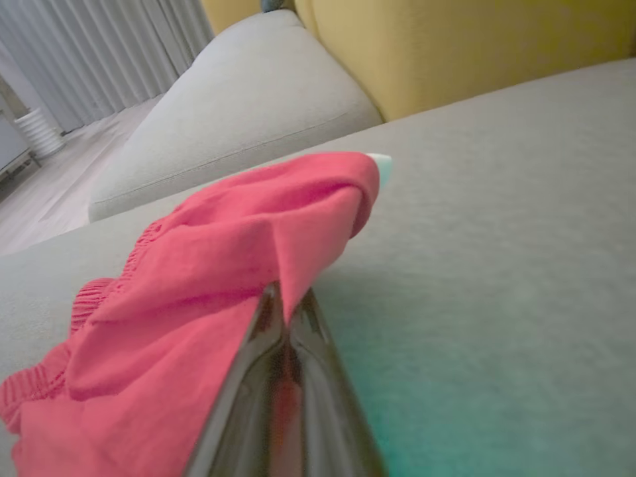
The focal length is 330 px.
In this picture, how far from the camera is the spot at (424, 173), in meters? In camera coordinates, the spot at (424, 173) has a depth of 0.249 m.
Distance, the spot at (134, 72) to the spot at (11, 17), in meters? Measured in 3D, the distance from the spot at (134, 72) to the spot at (11, 17) is 1.162 m.
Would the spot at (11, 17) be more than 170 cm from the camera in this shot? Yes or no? Yes
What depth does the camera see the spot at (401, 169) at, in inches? The camera sees the spot at (401, 169) at a depth of 10.2 in.
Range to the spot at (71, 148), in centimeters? Measured from the camera, the spot at (71, 148) is 271.5 cm away.
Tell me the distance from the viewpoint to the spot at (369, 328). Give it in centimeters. From the lens, the spot at (369, 328) is about 15.9 cm away.
